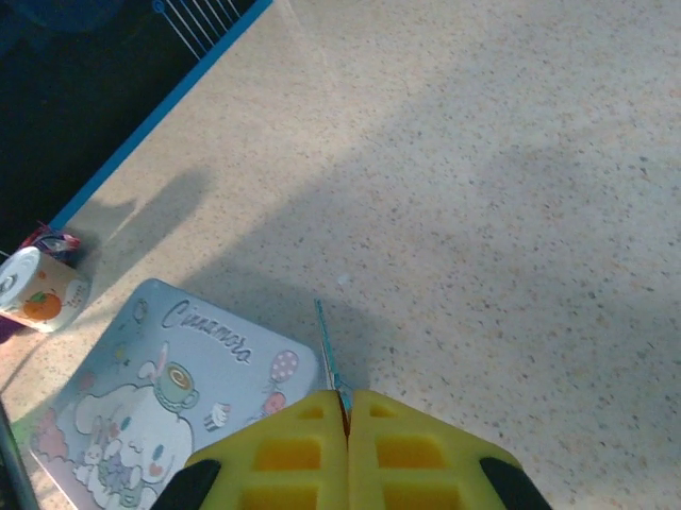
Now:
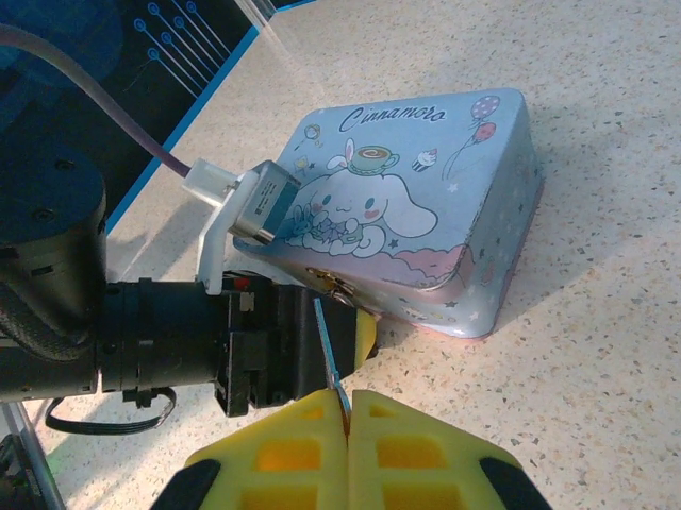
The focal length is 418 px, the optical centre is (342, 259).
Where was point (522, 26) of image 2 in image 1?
[555, 47]
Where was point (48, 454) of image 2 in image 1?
[13, 422]
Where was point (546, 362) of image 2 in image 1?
[546, 403]
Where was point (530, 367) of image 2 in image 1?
[529, 405]
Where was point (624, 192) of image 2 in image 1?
[640, 242]
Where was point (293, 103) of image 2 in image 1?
[305, 86]
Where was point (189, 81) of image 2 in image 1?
[194, 41]
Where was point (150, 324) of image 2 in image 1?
moved
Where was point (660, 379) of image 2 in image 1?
[656, 438]
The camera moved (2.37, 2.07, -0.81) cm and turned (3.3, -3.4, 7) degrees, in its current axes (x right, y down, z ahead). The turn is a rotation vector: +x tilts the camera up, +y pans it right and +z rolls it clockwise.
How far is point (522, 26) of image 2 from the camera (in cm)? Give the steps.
Same point in image 1: (555, 47)
Lens distortion: small
With the camera's turn undone = (555, 47) rotated by (-3.3, 3.4, -7) degrees = (554, 45)
Disparity in x = 554 − 522 = 32 px
Pixels from centre = 554 − 342 = 212 px
Depth = (focal length × move right − pixels from centre × move ahead) / disparity = (418 × 2.37 − 212 × (-0.81)) / 32 = (990.66 − (-171.72)) / 32 = 1162.38 / 32 = 36.3 cm
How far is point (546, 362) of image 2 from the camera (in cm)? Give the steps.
Same point in image 1: (546, 403)
Lens distortion: small
With the camera's turn undone = (546, 403) rotated by (-3.3, 3.4, -7) degrees = (601, 407)
Disparity in x = 601 − 546 = 55 px
Pixels from centre = 601 − 342 = 259 px
Depth = (focal length × move right − pixels from centre × move ahead) / disparity = (418 × 2.37 − 259 × (-0.81)) / 55 = (990.66 − (-209.79)) / 55 = 1200.45 / 55 = 21.8 cm
